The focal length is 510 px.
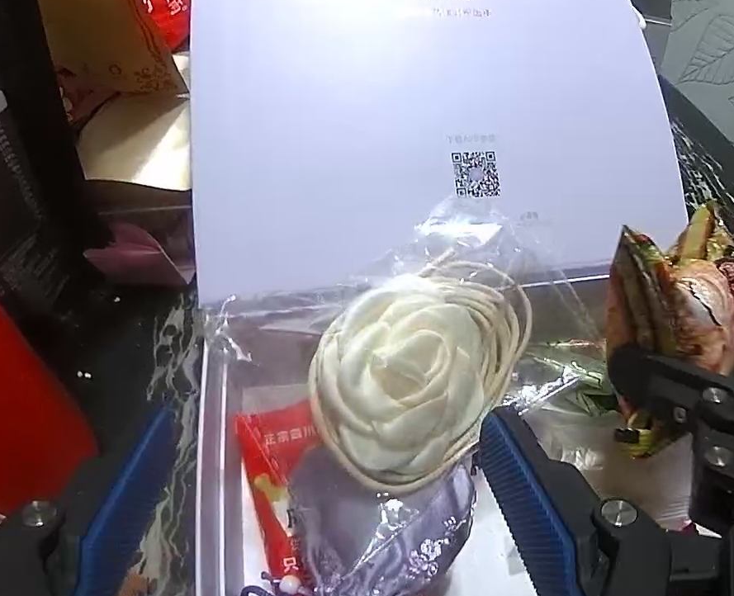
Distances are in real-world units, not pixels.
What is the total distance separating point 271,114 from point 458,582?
198 mm

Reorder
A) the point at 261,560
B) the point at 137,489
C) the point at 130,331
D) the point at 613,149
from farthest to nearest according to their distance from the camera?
the point at 130,331 → the point at 613,149 → the point at 261,560 → the point at 137,489

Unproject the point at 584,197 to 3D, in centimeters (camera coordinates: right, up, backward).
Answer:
(9.4, 4.2, -20.0)

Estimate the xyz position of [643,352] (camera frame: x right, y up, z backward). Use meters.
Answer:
(0.089, -0.018, -0.145)

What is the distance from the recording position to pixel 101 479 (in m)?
0.08

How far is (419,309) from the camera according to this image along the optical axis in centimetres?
15.3

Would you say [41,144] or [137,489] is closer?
[137,489]

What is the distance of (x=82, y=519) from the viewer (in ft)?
0.23

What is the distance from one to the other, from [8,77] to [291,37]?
121 mm

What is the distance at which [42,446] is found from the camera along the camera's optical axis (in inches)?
5.81

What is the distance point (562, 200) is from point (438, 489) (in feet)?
0.41

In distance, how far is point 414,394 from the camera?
140 millimetres

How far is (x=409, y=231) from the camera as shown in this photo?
0.19 metres

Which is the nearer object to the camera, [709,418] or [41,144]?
[709,418]

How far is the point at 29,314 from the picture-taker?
0.678ft

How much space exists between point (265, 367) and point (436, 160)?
0.364ft

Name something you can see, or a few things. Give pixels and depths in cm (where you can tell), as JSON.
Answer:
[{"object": "lilac drawstring pouch", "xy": [382, 551], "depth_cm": 13.6}, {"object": "clear bag", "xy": [392, 385]}, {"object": "pale lilac box", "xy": [217, 543], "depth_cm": 14.8}]

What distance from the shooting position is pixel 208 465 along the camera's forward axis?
0.15 metres
